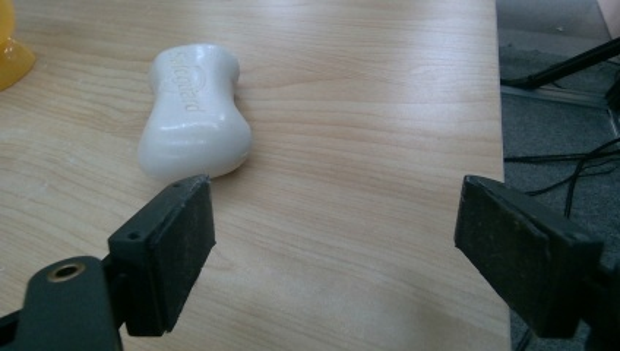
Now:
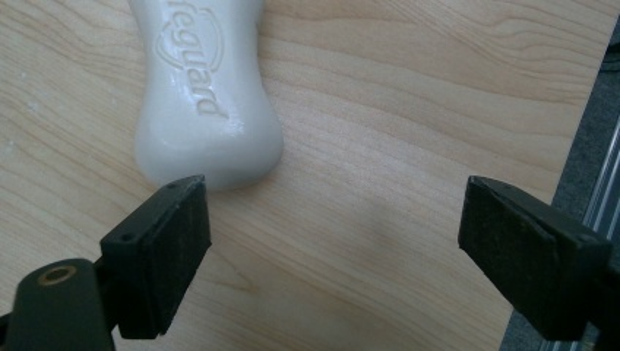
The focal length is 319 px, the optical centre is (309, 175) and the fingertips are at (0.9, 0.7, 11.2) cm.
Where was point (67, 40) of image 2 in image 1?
[105, 122]
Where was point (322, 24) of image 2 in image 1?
[283, 88]
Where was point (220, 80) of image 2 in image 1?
[202, 95]
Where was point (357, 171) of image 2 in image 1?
[321, 165]
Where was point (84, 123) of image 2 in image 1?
[104, 165]
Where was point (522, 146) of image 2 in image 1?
[459, 131]
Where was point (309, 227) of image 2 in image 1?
[284, 210]
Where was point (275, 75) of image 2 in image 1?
[251, 118]
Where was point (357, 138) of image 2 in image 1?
[317, 144]
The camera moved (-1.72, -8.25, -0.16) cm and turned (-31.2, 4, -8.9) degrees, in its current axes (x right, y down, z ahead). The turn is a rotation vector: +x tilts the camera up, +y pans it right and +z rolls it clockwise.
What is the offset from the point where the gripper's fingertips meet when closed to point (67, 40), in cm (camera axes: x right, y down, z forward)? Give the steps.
Same point in image 1: (105, 122)
Lens distortion: small
With the camera's turn undone = (105, 122) rotated by (31.2, -4, 8.9) degrees = (23, -164)
Parallax in y = -164 − 40 = -204 px
Pixels from centre = -164 − 175 = -339 px
Depth = (focal length × move down − pixels from centre × move ahead) / parallax = (319 × (-8.25) − (-339) × (-0.16)) / (-204) = (-2631.75 − 54.24) / (-204) = -2685.99 / (-204) = 13.2 cm
Right of the camera = (x − centre x) × depth / focal length = (67 − 309) × 13.2 / 319 = -10.0 cm
Down from the camera = (y − centre y) × depth / focal length = (40 − 175) × 13.2 / 319 = -5.6 cm
Offset = (right, down, depth) − fingertips = (-10.0, -5.6, 13.2) − (0.9, 0.7, 11.2) = (-10.9, -6.3, 2.0) cm
Would the fingertips close on that exact spot? no
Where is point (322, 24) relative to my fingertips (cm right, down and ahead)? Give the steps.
Same point in image 1: (283, 88)
Lens distortion: small
With the camera's turn undone = (283, 88) rotated by (31.2, -4, 8.9) degrees = (282, -169)
Parallax in y = -169 − 24 = -193 px
Pixels from centre = -169 − 175 = -344 px
Depth = (focal length × move down − pixels from centre × move ahead) / parallax = (319 × (-8.25) − (-344) × (-0.16)) / (-193) = (-2631.75 − 55.04) / (-193) = -2686.79 / (-193) = 13.9 cm
Right of the camera = (x − centre x) × depth / focal length = (322 − 309) × 13.9 / 319 = 0.6 cm
Down from the camera = (y − centre y) × depth / focal length = (24 − 175) × 13.9 / 319 = -6.6 cm
Offset = (right, down, depth) − fingertips = (0.6, -6.6, 13.9) − (0.9, 0.7, 11.2) = (-0.3, -7.3, 2.7) cm
Would the fingertips close on that exact spot? no
